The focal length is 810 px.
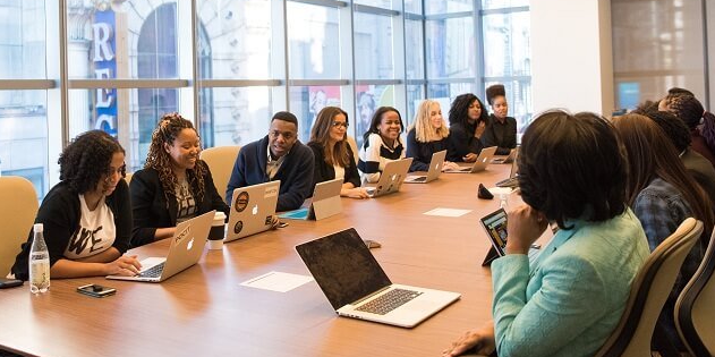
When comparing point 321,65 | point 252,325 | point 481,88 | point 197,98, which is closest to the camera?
point 252,325

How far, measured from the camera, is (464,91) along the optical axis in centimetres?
1056

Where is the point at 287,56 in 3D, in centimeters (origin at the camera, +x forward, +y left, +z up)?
(779, 68, 118)

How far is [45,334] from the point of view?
2.12 metres

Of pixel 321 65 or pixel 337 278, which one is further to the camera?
pixel 321 65

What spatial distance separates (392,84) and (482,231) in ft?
21.9

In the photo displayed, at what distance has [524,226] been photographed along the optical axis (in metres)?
1.87

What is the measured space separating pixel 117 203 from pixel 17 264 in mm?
450

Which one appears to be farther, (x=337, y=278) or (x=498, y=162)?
(x=498, y=162)

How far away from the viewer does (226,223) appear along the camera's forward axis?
3.42 metres

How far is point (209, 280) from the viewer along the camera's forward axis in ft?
8.91

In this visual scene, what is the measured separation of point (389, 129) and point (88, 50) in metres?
2.28

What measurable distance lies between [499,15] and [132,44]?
551 centimetres

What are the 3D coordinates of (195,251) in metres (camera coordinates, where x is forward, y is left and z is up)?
(2.90, 0.59, -0.26)

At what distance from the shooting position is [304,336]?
6.83 feet

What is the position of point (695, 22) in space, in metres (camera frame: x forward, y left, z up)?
(9.17, -3.74, 1.73)

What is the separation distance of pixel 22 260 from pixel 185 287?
0.67 m

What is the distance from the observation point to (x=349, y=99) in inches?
354

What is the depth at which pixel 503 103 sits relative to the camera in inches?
298

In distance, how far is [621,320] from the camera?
5.48ft

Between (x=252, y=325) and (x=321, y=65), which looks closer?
(x=252, y=325)

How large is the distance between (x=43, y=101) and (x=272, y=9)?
283 cm

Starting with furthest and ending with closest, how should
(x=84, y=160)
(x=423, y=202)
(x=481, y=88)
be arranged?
(x=481, y=88)
(x=423, y=202)
(x=84, y=160)
